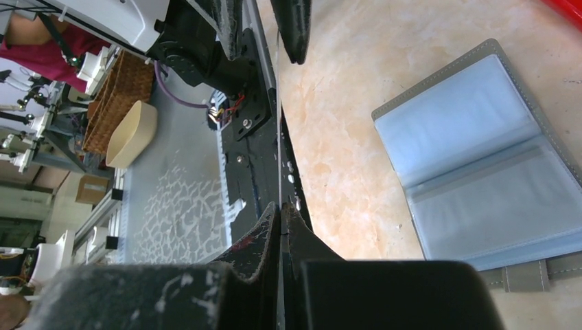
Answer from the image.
(1) Give me the range from the camera to pixel (272, 273). Give it in cm.
Solution: Somewhere near 6.9 centimeters.
(2) Pixel (86, 236) from pixel (364, 192), distance (cm)?
Solution: ~83.0 centimeters
(3) Check whether pixel (166, 129) lies at a greater depth than pixel (290, 102). True or false?
Solution: True.
(4) Which is the closer of the two, pixel (364, 192) or pixel (240, 84)?
Solution: Pixel (364, 192) is closer.
(5) the depth at pixel (86, 236) (cm)?
Solution: 79.6 centimeters, roughly.
